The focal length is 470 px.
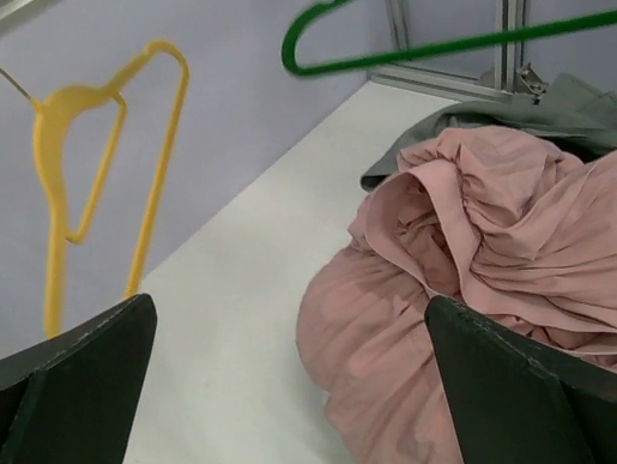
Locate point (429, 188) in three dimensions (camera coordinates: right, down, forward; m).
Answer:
(0.087, -0.031, 0.340)

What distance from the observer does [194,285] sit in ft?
2.532

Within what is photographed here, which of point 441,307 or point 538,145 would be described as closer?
point 441,307

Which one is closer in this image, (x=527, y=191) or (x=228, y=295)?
(x=527, y=191)

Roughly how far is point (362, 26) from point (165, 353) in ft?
2.416

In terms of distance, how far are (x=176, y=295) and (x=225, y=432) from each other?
10.39 inches

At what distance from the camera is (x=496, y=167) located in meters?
0.355

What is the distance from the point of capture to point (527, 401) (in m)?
0.088

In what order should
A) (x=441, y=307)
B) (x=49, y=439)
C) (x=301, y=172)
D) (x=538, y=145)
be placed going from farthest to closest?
(x=301, y=172) > (x=538, y=145) > (x=441, y=307) > (x=49, y=439)

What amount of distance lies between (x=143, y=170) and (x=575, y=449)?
2.456 ft

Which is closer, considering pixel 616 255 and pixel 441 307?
pixel 441 307

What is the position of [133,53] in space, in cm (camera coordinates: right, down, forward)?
(-25.0, -25.5, 66.7)

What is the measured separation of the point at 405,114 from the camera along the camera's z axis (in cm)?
91.9

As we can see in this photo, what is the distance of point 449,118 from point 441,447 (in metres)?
0.399

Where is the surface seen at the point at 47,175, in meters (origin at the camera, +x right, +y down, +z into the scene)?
(-0.183, -0.040, 0.324)

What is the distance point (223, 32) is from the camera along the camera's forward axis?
75.3cm

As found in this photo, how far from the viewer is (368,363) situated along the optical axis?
0.406 metres

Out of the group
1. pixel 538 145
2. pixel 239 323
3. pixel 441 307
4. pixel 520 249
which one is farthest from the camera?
pixel 239 323

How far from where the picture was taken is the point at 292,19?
838 mm

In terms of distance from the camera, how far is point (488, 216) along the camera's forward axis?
1.178 feet

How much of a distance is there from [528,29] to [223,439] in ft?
2.453

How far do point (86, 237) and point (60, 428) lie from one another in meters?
0.697

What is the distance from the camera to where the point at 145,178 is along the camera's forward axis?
0.751 m
